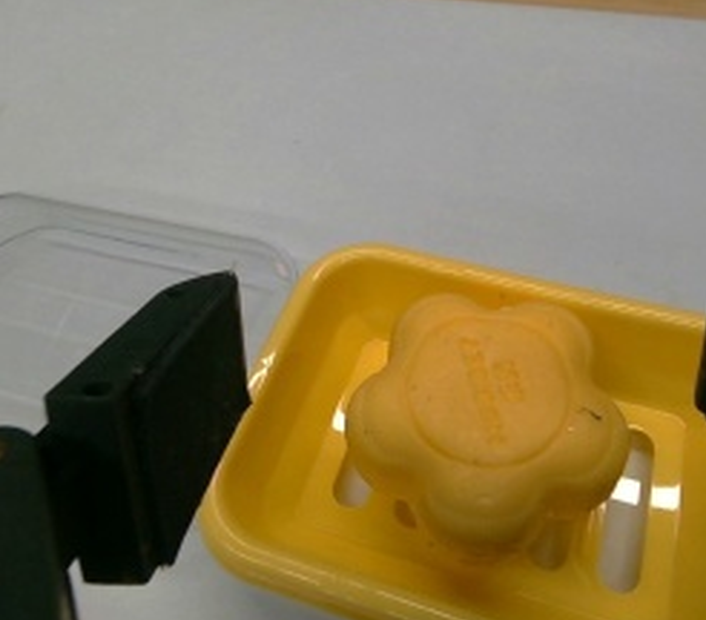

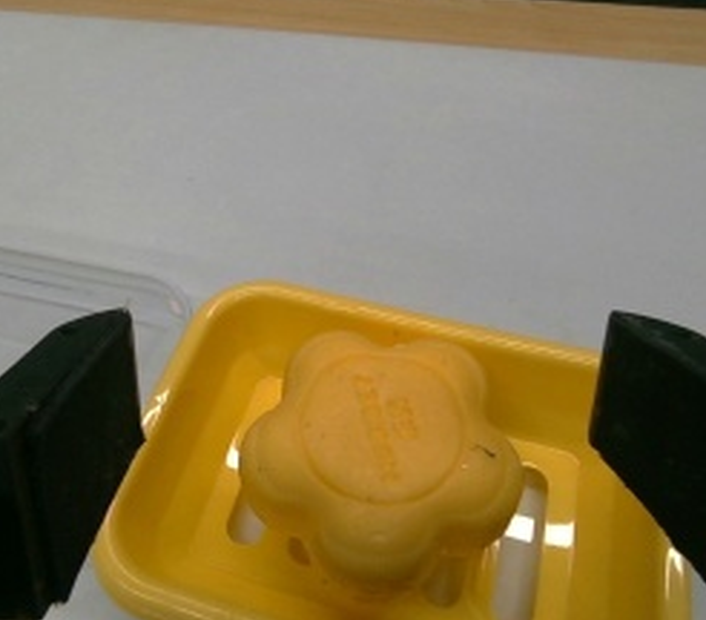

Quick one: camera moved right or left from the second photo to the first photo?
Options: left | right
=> left
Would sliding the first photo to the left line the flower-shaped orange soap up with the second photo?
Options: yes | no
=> yes
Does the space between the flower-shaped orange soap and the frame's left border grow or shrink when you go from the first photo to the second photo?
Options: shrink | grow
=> shrink
